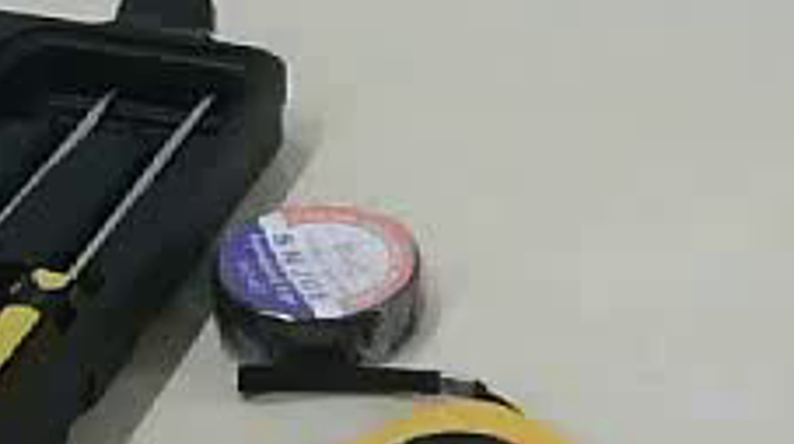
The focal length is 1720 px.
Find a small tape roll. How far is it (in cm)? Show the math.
Pixel: (320, 281)
Opposite edges: (218, 284), (421, 284)
Apparent size = 421 - 218 = 203 px
Physical size ≈ 5.0 cm
Distance = focal length × physical size / apparent size = 1720 × 5.0 / 203 = 42.4 cm
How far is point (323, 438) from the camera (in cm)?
40.1
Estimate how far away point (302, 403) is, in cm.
41.2
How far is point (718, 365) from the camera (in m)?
0.428
